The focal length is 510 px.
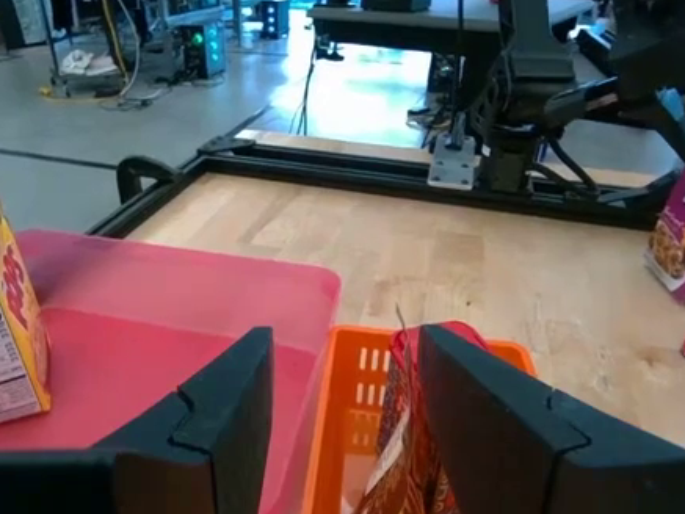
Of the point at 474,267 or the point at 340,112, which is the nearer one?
the point at 474,267

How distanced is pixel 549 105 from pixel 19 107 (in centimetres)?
422.7

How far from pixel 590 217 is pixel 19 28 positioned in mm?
6152

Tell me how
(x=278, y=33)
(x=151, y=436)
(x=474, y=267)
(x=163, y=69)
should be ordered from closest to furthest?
(x=151, y=436) < (x=474, y=267) < (x=163, y=69) < (x=278, y=33)

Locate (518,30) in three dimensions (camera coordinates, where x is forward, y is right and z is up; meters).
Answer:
(0.533, 0.178, 0.232)

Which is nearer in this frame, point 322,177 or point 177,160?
point 322,177

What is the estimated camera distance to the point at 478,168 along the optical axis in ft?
2.050

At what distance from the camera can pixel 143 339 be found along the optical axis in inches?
14.56

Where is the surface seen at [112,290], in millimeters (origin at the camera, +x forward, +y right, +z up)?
(383, -181, -27)

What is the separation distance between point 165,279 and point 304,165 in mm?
300

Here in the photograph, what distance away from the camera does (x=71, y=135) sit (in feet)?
10.300

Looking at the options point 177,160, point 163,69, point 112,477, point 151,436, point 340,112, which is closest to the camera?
point 112,477

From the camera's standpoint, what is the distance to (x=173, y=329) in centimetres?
38.1

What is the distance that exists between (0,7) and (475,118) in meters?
6.064

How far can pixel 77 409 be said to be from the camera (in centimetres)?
30.8

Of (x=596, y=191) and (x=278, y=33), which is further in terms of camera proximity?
(x=278, y=33)

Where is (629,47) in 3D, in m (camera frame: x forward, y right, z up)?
(0.360, 0.194, 0.142)

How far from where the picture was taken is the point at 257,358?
0.284 ft

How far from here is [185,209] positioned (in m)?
0.547

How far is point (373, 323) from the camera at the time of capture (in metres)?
0.398

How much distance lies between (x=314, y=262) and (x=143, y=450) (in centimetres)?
41.4

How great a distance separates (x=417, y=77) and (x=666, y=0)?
4524mm

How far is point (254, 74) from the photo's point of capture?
4637 mm
